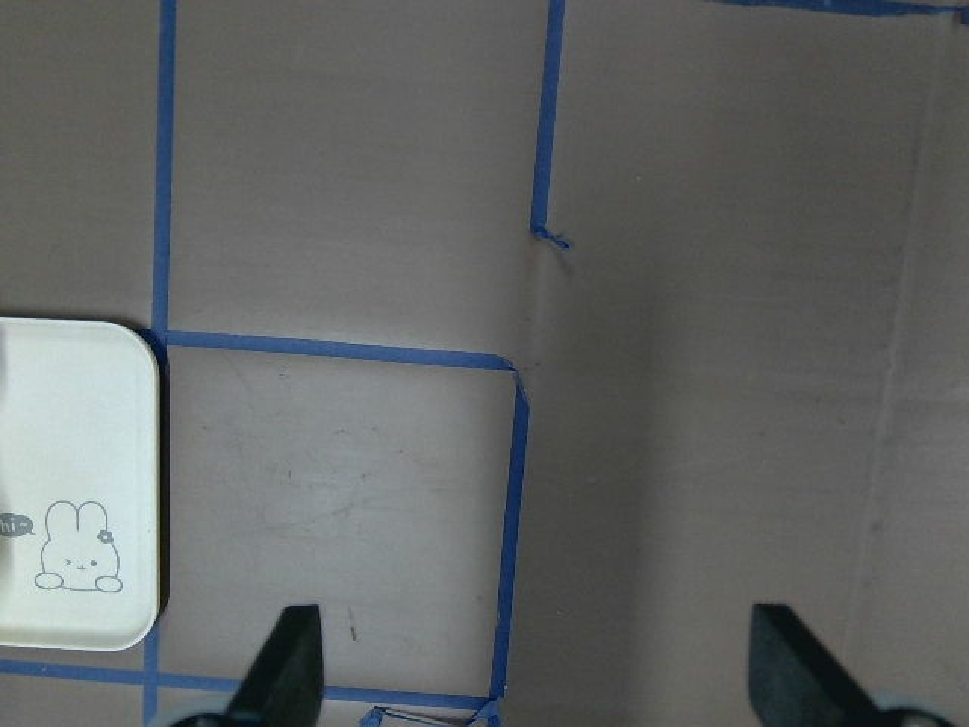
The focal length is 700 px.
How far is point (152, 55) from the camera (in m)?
0.437
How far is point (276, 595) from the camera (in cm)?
47.9
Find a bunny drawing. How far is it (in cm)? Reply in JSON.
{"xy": [79, 546], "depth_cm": 47.3}
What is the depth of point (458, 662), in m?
0.485
